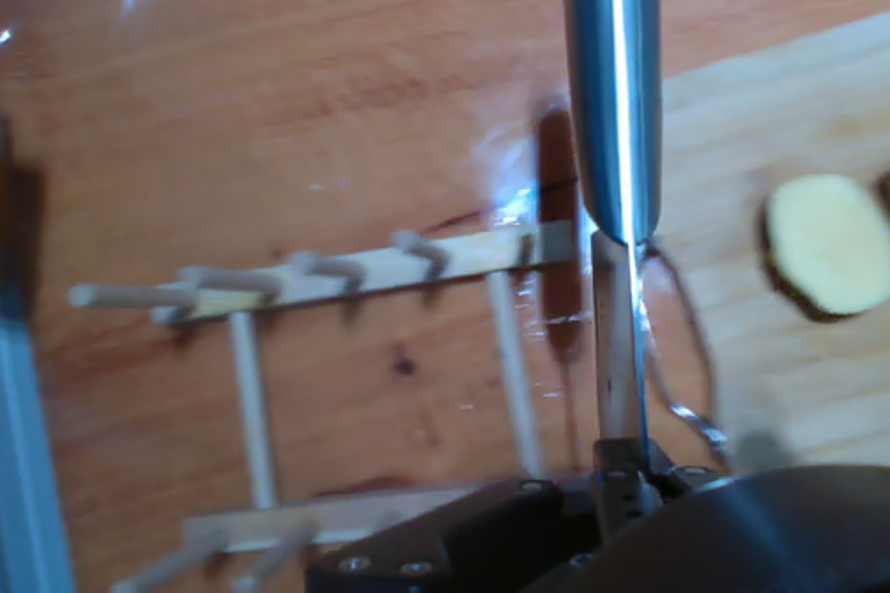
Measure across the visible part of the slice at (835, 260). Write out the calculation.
Real size ≈ 6.5 cm
Edges: (799, 178), (859, 312)
Size in pixels = √((859 − 799)² + (312 − 178)²) = 147 px
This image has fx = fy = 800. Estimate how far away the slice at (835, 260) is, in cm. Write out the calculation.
Depth = focal length × real size / size in pixels = 800 × 6.5 / 147 = 35.4 cm
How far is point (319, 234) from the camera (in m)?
0.414
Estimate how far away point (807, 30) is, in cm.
39.9
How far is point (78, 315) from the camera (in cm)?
42.2
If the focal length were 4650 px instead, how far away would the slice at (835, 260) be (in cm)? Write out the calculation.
Depth = focal length × real size / size in pixels = 4650 × 6.5 / 147 = 205.6 cm
